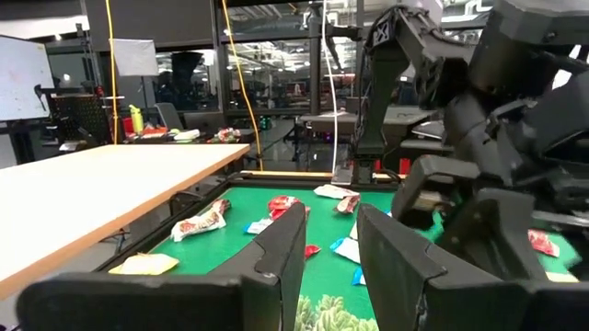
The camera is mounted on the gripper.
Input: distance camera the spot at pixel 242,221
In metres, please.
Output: 0.598
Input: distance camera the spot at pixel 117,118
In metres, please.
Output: 2.098
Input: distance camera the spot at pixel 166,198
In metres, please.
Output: 0.737
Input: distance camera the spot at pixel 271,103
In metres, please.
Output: 3.508
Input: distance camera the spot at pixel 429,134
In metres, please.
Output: 1.039
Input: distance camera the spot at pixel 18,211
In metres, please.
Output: 0.631
